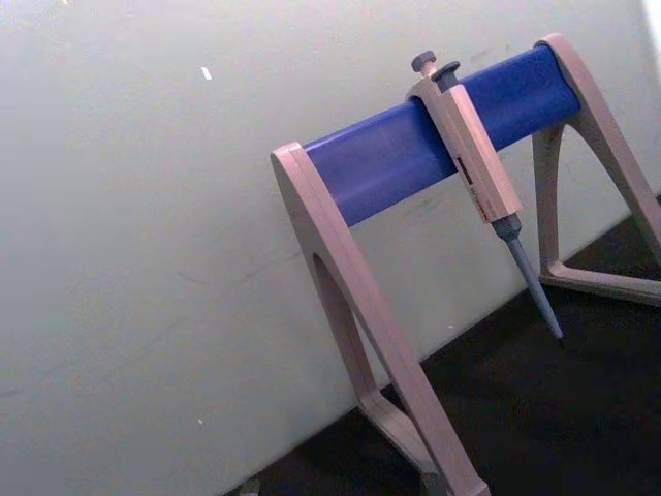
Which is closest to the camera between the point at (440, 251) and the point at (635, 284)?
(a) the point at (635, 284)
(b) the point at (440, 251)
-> a
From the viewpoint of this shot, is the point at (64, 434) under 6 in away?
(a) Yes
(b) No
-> b
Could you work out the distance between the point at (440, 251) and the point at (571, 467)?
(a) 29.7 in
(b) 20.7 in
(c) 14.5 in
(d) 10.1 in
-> d
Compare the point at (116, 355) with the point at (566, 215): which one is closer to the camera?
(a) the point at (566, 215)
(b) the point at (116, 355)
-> b
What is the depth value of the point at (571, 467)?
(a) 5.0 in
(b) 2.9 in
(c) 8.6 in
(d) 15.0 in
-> c
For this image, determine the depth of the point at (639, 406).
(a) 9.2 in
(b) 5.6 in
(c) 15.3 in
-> a
